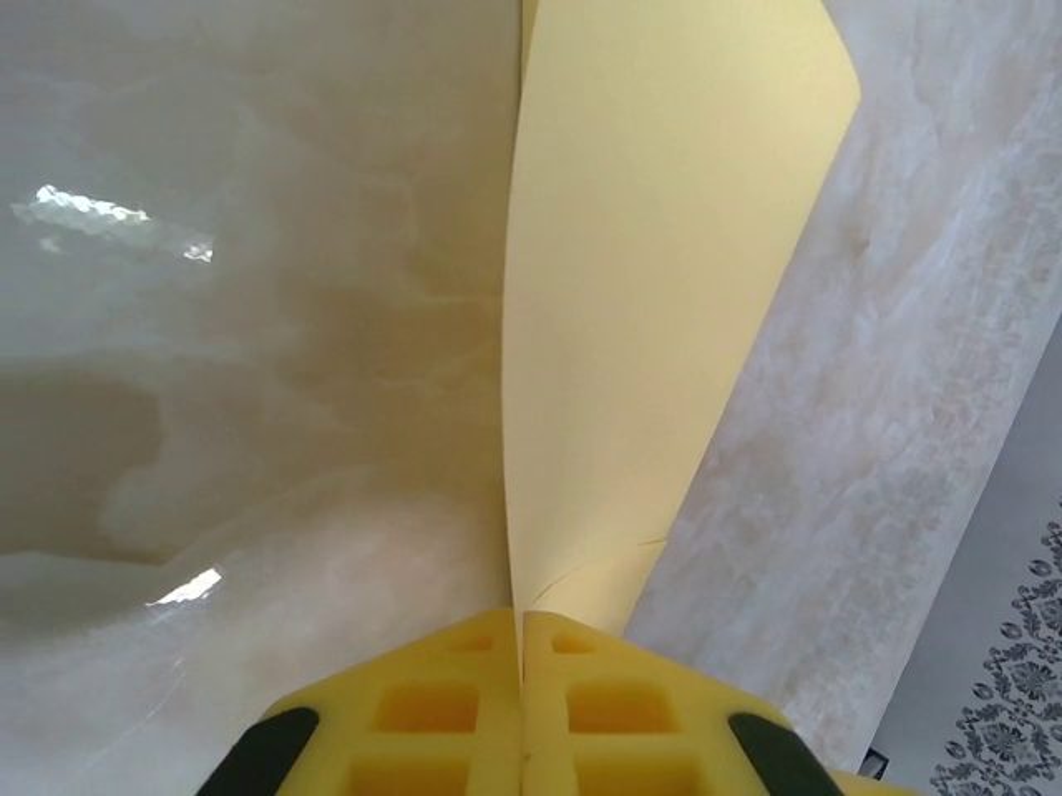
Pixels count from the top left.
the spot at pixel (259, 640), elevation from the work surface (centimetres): 0.0
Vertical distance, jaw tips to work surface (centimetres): 3.3
